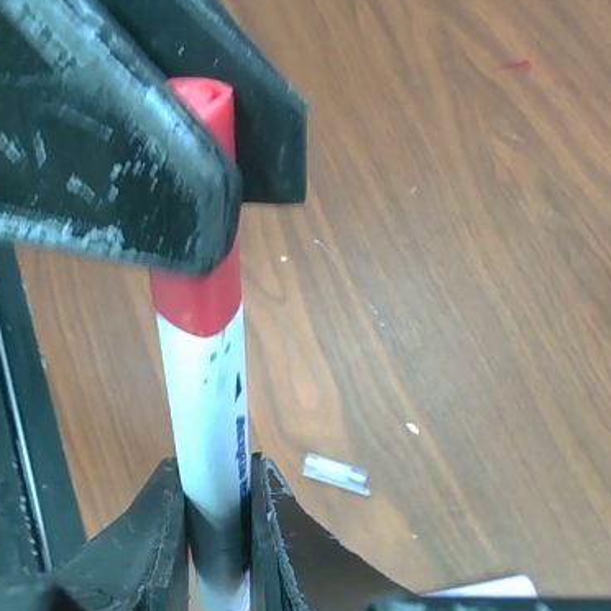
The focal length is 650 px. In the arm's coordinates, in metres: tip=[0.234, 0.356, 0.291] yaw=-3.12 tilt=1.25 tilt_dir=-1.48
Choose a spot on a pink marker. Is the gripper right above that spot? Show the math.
Pink marker: at (201, 307)
Going straight down, the gripper lands at: (220, 470)
Offset right in the picture ≈ 0.012 m (as if seen from straight overhead; perspective puts the point's pixel left of the landing spot)
Offset up in the picture ≈ 0.006 m
Picture right, in the arm's axes = (cos(yaw), sin(yaw)) = (cos(-3.12), sin(-3.12)) = (-1.000, -0.022)
Picture up, in the arm's axes = (-sin(yaw), cos(yaw)) = (0.022, -1.000)
Move = offset right · picture right + offset up · picture up = 0.012 · (-1.000, -0.022) + 0.006 · (0.022, -1.000) = (-0.012, -0.006) m
Target = tip + move = (0.234, 0.356) + (-0.012, -0.006) = (0.222, 0.350) m
Length of the move = √((-0.012)² + (-0.006)²) = 0.013 m
Lined up (within 0.02 m)? 0.013 < 0.02, so yes
